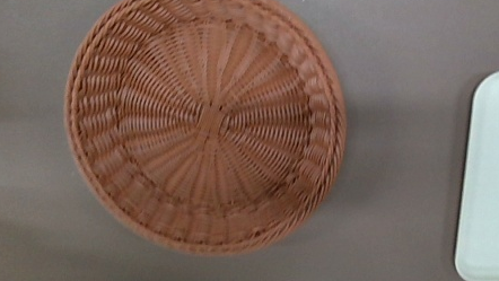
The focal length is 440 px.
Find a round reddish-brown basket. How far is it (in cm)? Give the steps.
Location: (207, 120)
Edges: (66, 116), (344, 116)
Size in pixels = 344 - 66 = 278 px
Actual size ≈ 28.8 cm
Depth = focal length × actual size / size in pixels = 440 × 28.8 / 278 = 45.6 cm
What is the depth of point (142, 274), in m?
0.565
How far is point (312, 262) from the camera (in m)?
0.556
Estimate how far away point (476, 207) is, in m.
0.532
